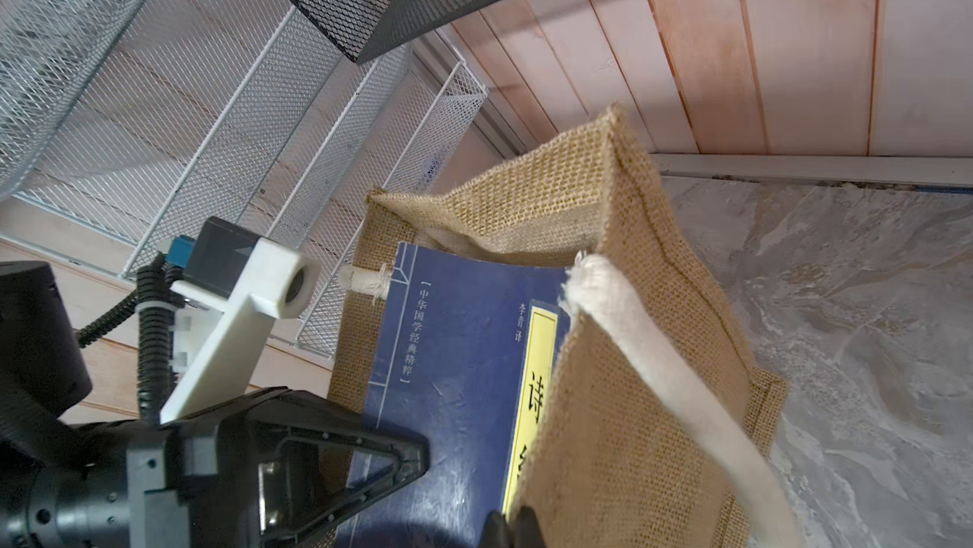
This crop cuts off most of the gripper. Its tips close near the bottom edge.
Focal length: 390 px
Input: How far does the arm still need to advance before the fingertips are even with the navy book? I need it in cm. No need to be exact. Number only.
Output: 9
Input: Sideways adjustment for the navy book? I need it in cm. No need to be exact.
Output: left 2
